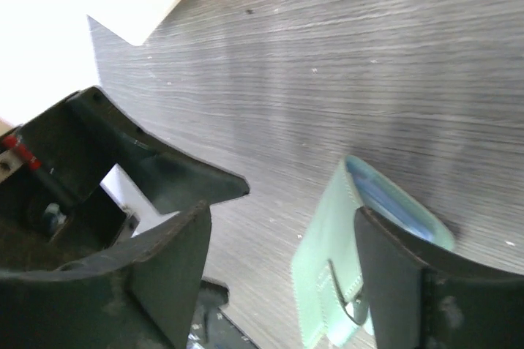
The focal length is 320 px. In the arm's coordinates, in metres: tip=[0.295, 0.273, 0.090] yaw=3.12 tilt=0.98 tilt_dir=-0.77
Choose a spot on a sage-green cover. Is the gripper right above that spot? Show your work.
Sage-green cover: pixel (324, 263)
Going straight down, the gripper lands at: (348, 187)
Offset right in the image ≈ -0.004 m
Offset up in the image ≈ -0.045 m
Image right, in the arm's axes = (cos(yaw), sin(yaw)) = (cos(3.12), sin(3.12)) = (-1.000, 0.022)
Image up, in the arm's axes = (-sin(yaw), cos(yaw)) = (-0.022, -1.000)
Move = offset right × image right + offset up × image up = -0.004 × (-1.000, 0.022) + (-0.045) × (-0.022, -1.000) = (0.005, 0.045) m
Goal = tip + move = (0.295, 0.273) + (0.005, 0.045) = (0.300, 0.318) m
Distance to move = √(0.005² + 0.045²) = 0.045 m
Lined up (within 0.02 m)? 0.045 ≥ 0.02, so no
